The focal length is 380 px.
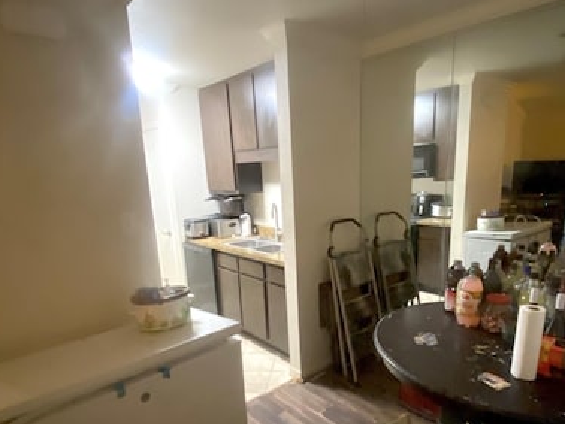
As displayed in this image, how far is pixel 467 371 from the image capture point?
3.58ft

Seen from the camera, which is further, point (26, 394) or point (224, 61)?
point (224, 61)

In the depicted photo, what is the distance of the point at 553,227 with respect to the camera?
1.90m

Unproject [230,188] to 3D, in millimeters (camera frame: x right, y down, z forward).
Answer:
(-453, -175, 3504)

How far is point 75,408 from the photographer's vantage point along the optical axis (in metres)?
1.20

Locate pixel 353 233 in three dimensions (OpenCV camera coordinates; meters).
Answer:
(0.54, 0.18, 2.75)

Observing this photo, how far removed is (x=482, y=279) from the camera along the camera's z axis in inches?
59.3

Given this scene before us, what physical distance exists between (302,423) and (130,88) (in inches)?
77.8

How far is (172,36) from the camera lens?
2458mm

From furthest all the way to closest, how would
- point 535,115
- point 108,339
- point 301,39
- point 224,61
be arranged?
1. point 224,61
2. point 301,39
3. point 535,115
4. point 108,339

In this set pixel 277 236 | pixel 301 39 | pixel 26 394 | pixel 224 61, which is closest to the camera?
pixel 26 394

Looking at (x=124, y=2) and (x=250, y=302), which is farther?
(x=250, y=302)

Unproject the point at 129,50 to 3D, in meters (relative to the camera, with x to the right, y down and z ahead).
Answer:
(-0.68, -0.70, 1.85)

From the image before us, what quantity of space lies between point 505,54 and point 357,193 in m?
1.17

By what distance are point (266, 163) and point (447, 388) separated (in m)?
3.01

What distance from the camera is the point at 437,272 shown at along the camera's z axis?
273 centimetres

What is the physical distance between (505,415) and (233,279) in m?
2.52

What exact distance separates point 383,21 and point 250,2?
82 cm

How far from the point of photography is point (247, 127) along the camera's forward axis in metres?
3.12

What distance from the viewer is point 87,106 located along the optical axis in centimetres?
173

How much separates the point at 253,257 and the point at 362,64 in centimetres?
157

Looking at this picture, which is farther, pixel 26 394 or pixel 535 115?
pixel 535 115

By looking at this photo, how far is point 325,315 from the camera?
2.58m
